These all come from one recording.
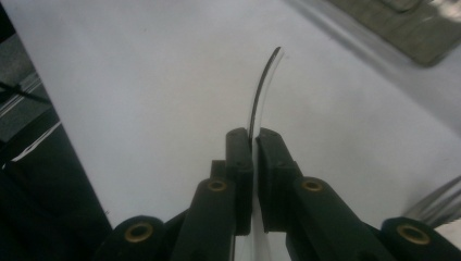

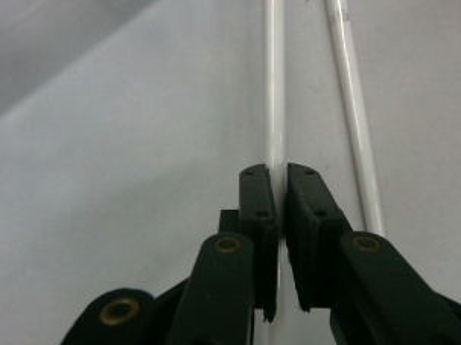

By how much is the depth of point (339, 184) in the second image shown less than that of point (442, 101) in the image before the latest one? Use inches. 1.5 inches
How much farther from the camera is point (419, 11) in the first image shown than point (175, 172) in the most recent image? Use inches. 0.9 inches
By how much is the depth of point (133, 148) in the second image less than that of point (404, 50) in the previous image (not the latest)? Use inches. 2.0 inches
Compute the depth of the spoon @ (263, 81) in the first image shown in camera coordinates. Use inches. ~7.7 inches
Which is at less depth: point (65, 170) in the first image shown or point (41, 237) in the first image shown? Point (41, 237) in the first image shown
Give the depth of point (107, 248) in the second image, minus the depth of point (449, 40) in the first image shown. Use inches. -1.1 inches
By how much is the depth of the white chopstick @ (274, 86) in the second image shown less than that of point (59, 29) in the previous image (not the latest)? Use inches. 5.8 inches
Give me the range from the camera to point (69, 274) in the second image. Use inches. ~4.6 inches
